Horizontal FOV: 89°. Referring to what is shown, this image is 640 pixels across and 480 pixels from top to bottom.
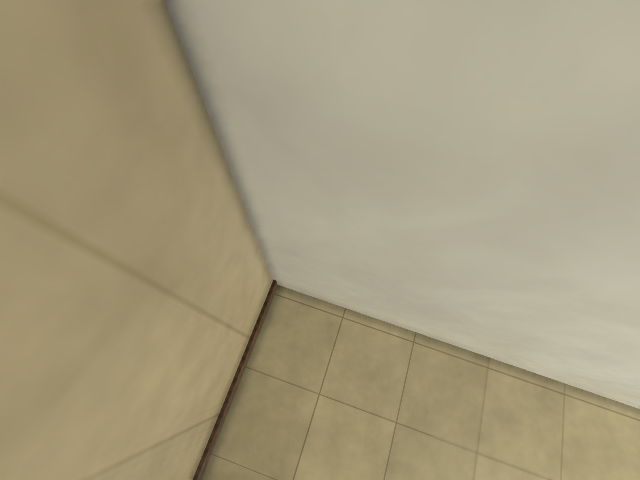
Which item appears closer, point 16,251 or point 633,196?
point 16,251

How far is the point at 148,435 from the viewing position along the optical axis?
678 mm

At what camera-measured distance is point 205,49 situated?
1.307 ft

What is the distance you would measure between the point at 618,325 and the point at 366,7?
2.769 feet

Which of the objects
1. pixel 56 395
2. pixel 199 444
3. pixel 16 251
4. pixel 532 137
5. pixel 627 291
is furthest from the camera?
pixel 199 444

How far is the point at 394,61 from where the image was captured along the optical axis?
33.2cm

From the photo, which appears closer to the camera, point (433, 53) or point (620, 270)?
point (433, 53)

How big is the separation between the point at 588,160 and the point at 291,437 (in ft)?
4.376

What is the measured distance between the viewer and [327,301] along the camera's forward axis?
1482 mm

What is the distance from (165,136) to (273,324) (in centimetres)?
113.8

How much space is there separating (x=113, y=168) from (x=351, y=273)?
74.2cm

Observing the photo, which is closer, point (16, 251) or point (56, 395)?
point (16, 251)

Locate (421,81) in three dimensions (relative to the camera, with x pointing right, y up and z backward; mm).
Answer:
(107, 167, -342)

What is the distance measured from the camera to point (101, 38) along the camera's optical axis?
297 mm

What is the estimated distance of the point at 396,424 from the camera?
1315 millimetres

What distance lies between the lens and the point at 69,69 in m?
0.278

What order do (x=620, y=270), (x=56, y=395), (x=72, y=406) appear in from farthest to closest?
1. (x=620, y=270)
2. (x=72, y=406)
3. (x=56, y=395)

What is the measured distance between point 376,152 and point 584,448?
161.6cm

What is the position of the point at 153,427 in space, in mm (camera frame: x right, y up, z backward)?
(-354, -399, -690)

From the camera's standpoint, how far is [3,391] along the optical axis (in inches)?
12.38

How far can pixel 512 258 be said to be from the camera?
605 millimetres

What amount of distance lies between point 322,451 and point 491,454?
2.203ft

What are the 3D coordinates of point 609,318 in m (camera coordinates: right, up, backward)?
(0.622, -0.169, -0.697)
